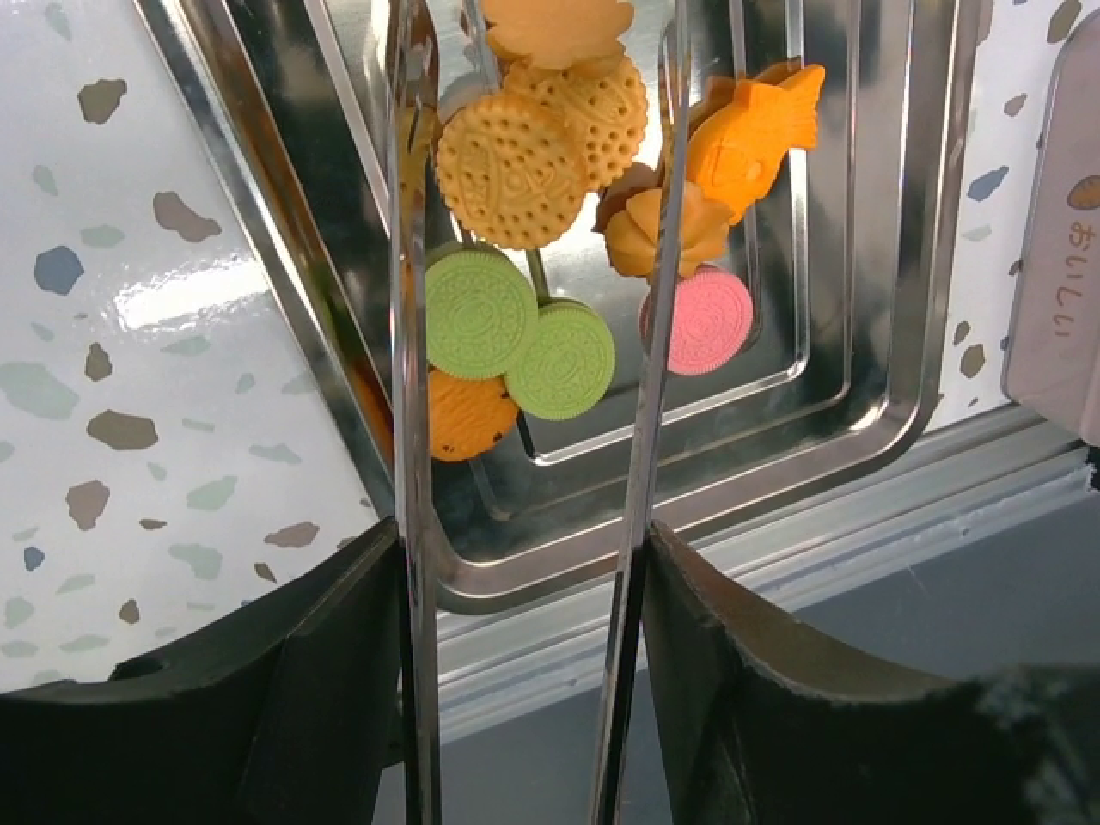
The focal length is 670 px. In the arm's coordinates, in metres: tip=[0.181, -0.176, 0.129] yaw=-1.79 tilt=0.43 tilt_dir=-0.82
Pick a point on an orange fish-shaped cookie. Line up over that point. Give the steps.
Orange fish-shaped cookie: at (739, 146)
Spot straight below the gripper: (461, 355)
Offset right in the picture ≈ 0.097 m
Offset up in the picture ≈ 0.068 m
Picture right, in the arm's axes = (cos(yaw), sin(yaw)) = (cos(-1.79), sin(-1.79)) = (-0.217, -0.976)
Picture up, in the arm's axes = (-sin(yaw), cos(yaw)) = (0.976, -0.217)
Move = offset right · picture right + offset up · picture up = 0.097 · (-0.217, -0.976) + 0.068 · (0.976, -0.217) = (0.045, -0.109) m
New position = tip + move = (0.181, -0.176) + (0.045, -0.109) = (0.226, -0.285) m
Length of the move = √(0.045² + (-0.109)²) = 0.118 m
Already lined up (within 0.02 m)? 0.118 ≥ 0.02, so no
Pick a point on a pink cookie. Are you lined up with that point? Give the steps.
Pink cookie: at (712, 313)
Spot straight below the gripper: (461, 355)
Offset right in the picture ≈ 0.101 m
Offset up in the picture ≈ 0.004 m
Picture right, in the arm's axes = (cos(yaw), sin(yaw)) = (cos(-1.79), sin(-1.79)) = (-0.217, -0.976)
Picture up, in the arm's axes = (-sin(yaw), cos(yaw)) = (0.976, -0.217)
Move = offset right · picture right + offset up · picture up = 0.101 · (-0.217, -0.976) + 0.004 · (0.976, -0.217) = (-0.018, -0.099) m
New position = tip + move = (0.181, -0.176) + (-0.018, -0.099) = (0.163, -0.275) m
Length of the move = √((-0.018)² + (-0.099)²) = 0.101 m
Lined up (within 0.02 m)? 0.101 ≥ 0.02, so no
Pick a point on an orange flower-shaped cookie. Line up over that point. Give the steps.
Orange flower-shaped cookie: at (705, 219)
Spot straight below the gripper: (461, 355)
Offset right in the picture ≈ 0.084 m
Offset up in the picture ≈ 0.045 m
Picture right, in the arm's axes = (cos(yaw), sin(yaw)) = (cos(-1.79), sin(-1.79)) = (-0.217, -0.976)
Picture up, in the arm's axes = (-sin(yaw), cos(yaw)) = (0.976, -0.217)
Move = offset right · picture right + offset up · picture up = 0.084 · (-0.217, -0.976) + 0.045 · (0.976, -0.217) = (0.026, -0.092) m
New position = tip + move = (0.181, -0.176) + (0.026, -0.092) = (0.207, -0.268) m
Length of the move = √(0.026² + (-0.092)²) = 0.096 m
Already lined up (within 0.02 m)? 0.096 ≥ 0.02, so no
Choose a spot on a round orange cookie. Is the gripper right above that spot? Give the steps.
Round orange cookie: at (471, 413)
Spot straight below the gripper: (461, 355)
Offset right in the picture ≈ 0.004 m
Offset up in the picture ≈ -0.027 m
Picture right, in the arm's axes = (cos(yaw), sin(yaw)) = (cos(-1.79), sin(-1.79)) = (-0.217, -0.976)
Picture up, in the arm's axes = (-sin(yaw), cos(yaw)) = (0.976, -0.217)
Move = offset right · picture right + offset up · picture up = 0.004 · (-0.217, -0.976) + (-0.027) · (0.976, -0.217) = (-0.027, 0.002) m
New position = tip + move = (0.181, -0.176) + (-0.027, 0.002) = (0.154, -0.174) m
Length of the move = √((-0.027)² + 0.002²) = 0.027 m
Lined up (within 0.02 m)? 0.027 ≥ 0.02, so no
